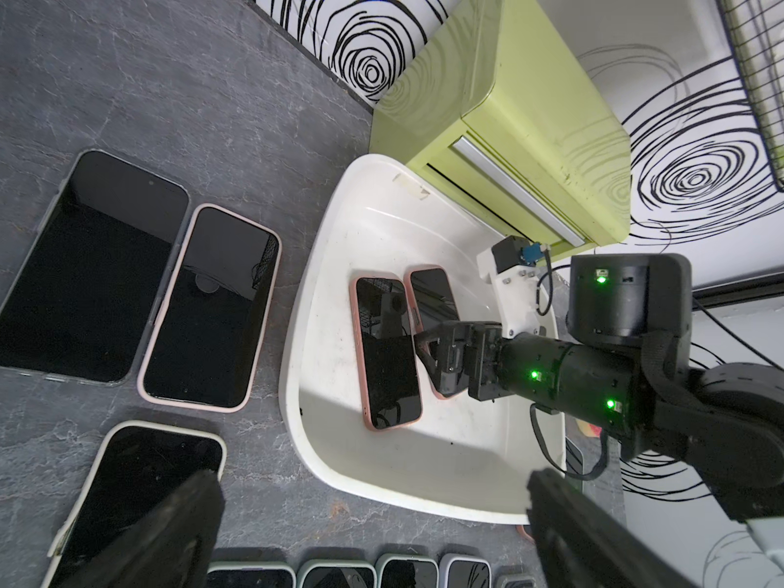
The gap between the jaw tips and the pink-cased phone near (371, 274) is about 28.5 centimetres.
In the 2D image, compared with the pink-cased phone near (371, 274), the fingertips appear lower.
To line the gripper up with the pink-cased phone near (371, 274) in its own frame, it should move 0.2 centimetres to the left and 5.8 centimetres down.
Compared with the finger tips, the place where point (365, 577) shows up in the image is lower.
